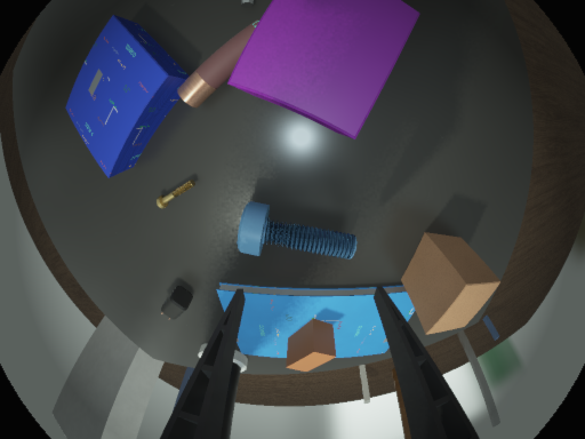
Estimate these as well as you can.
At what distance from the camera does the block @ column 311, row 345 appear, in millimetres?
178mm
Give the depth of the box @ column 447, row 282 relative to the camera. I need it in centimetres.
12.0cm
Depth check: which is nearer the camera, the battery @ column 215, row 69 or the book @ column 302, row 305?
the battery
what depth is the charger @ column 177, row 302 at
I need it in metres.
0.191m
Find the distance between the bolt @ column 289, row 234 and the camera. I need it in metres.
0.141m
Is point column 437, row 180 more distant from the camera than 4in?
yes
